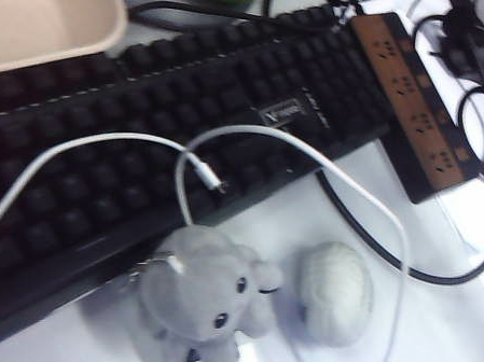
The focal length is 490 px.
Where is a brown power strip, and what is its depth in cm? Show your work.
Location: (415, 101)
Opposite edges: (362, 17), (447, 187)
Size in the image = sqrt((447 - 362)^2 + (187 - 17)^2) = 190 px
True size ≈ 18.9 cm
Depth = focal length * true size / size in the image = 490 * 18.9 / 190 = 48.7 cm
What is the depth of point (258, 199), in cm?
35.9
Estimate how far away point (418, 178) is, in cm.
45.9
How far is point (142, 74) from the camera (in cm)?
33.1
